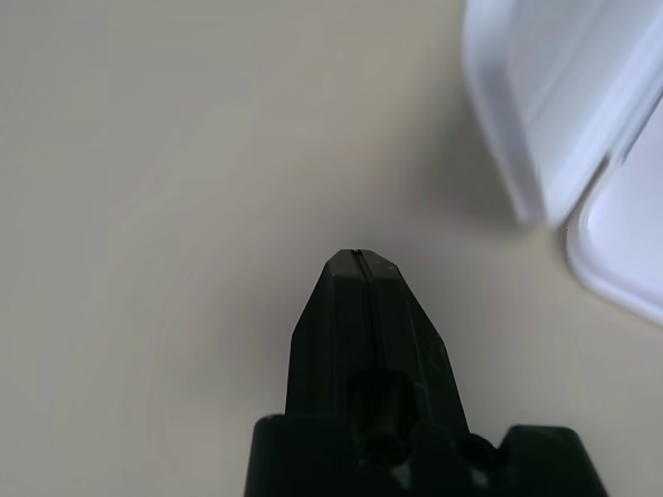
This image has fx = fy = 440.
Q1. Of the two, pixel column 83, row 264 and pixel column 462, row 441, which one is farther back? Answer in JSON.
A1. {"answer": "pixel column 83, row 264"}

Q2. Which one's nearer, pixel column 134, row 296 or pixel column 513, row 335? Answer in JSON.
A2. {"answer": "pixel column 513, row 335"}

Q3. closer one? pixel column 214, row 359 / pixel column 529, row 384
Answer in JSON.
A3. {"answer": "pixel column 529, row 384"}

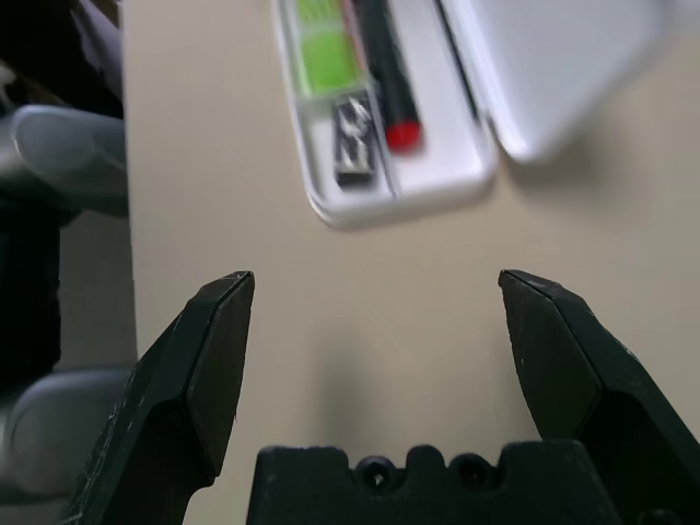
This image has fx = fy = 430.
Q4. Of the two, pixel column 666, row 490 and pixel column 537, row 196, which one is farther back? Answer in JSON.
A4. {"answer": "pixel column 537, row 196"}

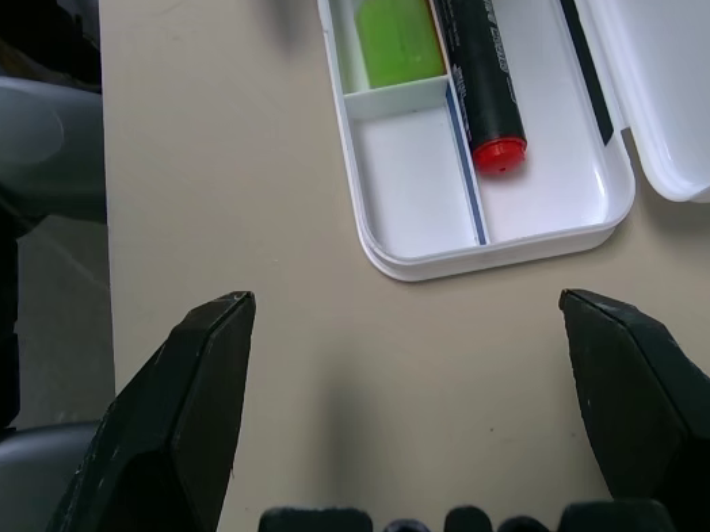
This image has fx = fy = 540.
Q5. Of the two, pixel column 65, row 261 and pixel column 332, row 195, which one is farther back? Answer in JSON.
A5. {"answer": "pixel column 65, row 261"}

